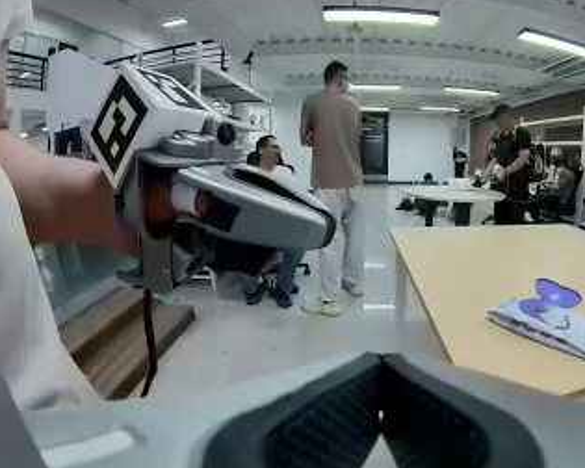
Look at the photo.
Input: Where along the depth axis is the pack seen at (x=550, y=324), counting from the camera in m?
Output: 0.37 m
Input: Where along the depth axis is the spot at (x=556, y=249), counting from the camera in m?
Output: 0.76 m
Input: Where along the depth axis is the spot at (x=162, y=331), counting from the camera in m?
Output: 1.80 m
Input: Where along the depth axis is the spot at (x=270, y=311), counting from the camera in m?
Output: 2.17 m
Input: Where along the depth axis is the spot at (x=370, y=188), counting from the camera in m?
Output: 5.73 m
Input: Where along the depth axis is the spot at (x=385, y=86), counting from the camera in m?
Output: 4.74 m
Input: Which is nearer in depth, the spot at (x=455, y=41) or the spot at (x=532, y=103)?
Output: The spot at (x=455, y=41)
